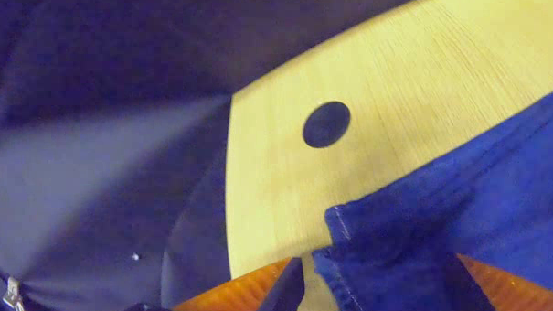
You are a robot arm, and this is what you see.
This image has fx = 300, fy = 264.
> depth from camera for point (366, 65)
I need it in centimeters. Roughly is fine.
Maybe 30 cm.
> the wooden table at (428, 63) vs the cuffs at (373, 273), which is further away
My answer is the wooden table.
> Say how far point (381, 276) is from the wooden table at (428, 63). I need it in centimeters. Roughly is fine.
Around 23 cm, point to point.
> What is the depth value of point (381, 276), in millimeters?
186 mm from the camera.
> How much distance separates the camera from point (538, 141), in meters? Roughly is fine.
That's 0.15 m.
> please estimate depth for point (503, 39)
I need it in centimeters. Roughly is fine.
Estimated at 20 cm.
